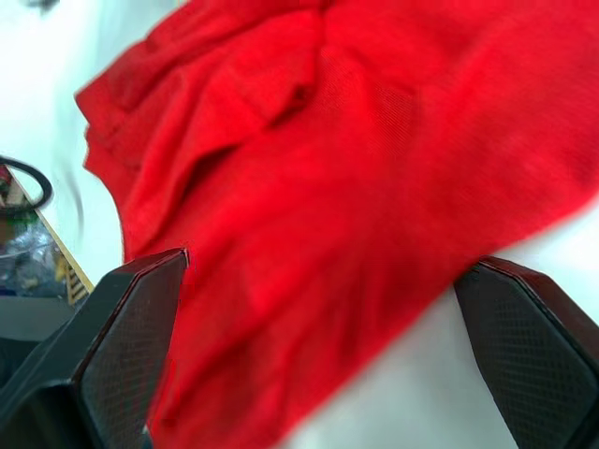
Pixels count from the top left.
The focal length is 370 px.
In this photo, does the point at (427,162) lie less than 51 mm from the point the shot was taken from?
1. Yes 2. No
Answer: 2
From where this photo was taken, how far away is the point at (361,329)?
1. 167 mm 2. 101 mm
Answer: 2
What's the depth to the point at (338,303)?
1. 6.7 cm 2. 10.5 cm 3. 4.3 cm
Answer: 2
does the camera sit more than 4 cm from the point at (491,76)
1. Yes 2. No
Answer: 1
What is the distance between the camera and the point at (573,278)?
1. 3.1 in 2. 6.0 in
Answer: 1
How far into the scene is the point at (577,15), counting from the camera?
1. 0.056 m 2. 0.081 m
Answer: 2
